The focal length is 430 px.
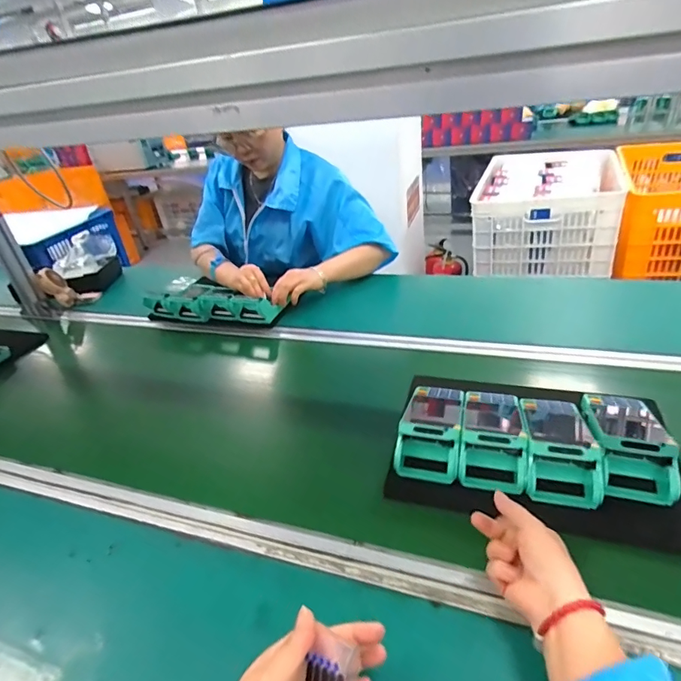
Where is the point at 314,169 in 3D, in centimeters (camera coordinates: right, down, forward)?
(-6.8, -45.0, 112.6)

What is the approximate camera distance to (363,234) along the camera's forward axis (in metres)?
1.101

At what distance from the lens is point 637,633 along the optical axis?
381 mm

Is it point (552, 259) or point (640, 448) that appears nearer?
point (640, 448)

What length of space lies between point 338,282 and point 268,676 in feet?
2.766

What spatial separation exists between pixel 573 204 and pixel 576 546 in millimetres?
1268

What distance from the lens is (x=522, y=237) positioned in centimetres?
150.2

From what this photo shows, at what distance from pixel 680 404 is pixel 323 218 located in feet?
3.184

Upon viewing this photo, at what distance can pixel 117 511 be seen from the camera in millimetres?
549

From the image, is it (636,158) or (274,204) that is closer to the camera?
(274,204)

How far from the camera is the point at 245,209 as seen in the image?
1.168 metres

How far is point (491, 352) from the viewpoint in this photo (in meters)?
0.810

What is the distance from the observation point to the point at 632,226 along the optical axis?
57.40 inches

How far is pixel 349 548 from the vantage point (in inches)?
18.97

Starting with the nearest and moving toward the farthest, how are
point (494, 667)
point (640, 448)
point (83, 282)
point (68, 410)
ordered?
point (494, 667)
point (640, 448)
point (68, 410)
point (83, 282)

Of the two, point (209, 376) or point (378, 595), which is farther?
point (209, 376)

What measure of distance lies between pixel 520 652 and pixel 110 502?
494 mm

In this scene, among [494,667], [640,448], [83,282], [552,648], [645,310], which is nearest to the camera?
[552,648]

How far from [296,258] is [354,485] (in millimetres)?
660

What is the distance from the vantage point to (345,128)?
1.479 m

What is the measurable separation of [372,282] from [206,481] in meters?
0.678

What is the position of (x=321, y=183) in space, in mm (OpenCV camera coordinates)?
(-50, -408, 1109)

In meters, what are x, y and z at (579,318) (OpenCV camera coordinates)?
(0.818, -0.076, 1.468)
